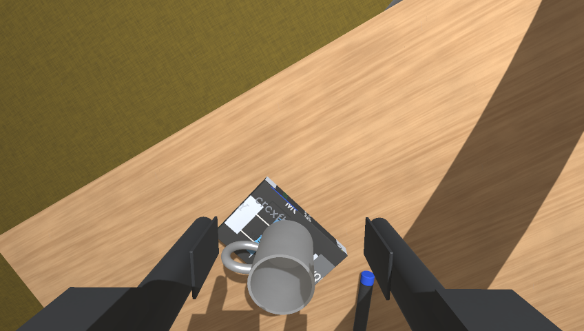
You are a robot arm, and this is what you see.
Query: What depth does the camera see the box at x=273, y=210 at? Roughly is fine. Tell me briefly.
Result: Depth: 358 mm.
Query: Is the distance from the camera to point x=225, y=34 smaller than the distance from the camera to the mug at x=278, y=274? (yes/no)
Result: no
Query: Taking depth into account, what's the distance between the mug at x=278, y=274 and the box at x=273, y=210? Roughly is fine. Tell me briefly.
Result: Estimated: 78 mm.
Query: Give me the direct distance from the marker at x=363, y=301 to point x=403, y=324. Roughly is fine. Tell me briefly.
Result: Estimated: 80 mm.
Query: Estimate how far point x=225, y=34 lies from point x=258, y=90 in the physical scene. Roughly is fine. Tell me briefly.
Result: Looks like 869 mm.
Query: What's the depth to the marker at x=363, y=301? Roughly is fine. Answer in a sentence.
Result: I'd say 384 mm.
